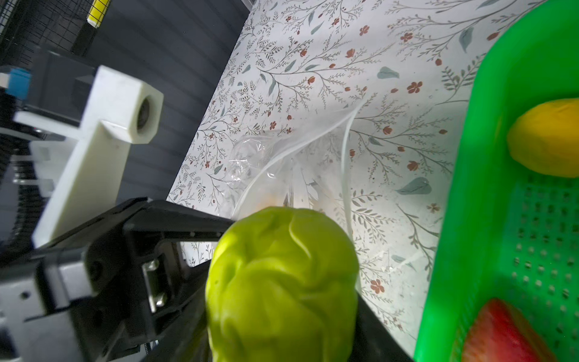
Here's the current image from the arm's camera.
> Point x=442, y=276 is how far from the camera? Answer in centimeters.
13.0 cm
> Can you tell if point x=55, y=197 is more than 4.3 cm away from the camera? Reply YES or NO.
YES
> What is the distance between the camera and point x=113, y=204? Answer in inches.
5.1 in
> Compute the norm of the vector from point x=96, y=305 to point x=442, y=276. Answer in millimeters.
192 mm
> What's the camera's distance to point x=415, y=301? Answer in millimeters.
206 mm
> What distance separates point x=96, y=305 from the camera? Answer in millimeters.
93 mm
